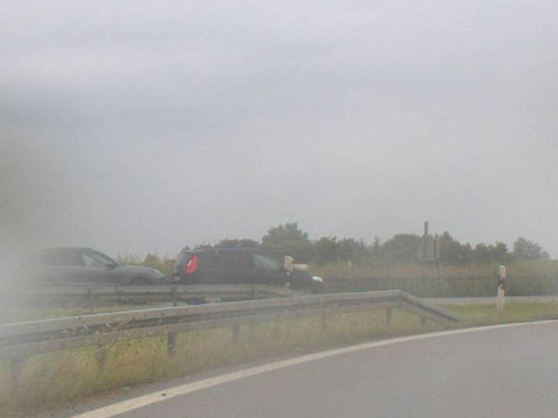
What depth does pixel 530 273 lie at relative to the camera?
4943cm

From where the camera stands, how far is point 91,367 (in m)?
14.1

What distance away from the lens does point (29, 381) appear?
40.9 feet

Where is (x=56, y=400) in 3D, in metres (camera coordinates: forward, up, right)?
(12.23, -1.70, -2.07)

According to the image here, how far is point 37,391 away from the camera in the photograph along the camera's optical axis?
11.9 meters

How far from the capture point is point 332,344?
783 inches

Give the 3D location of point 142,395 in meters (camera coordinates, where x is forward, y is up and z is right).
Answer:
(12.78, -1.74, -1.33)

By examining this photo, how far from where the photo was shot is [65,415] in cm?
1142

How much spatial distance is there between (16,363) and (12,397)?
8.94 feet

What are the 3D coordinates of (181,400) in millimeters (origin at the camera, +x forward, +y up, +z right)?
(12405, -1727, -919)

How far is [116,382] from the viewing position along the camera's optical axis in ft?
44.2

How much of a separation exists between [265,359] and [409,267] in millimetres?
31993

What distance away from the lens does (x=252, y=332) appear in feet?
63.3

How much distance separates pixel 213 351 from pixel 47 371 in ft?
17.4

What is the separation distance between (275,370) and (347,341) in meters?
4.76

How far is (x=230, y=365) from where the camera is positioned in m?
16.3
